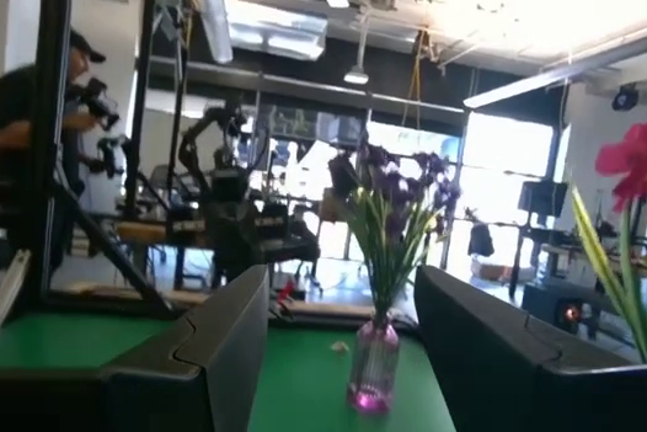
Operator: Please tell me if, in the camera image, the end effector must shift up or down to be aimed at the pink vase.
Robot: Down
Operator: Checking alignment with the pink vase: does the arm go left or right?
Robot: Right
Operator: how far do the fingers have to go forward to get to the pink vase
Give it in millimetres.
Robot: 312 mm
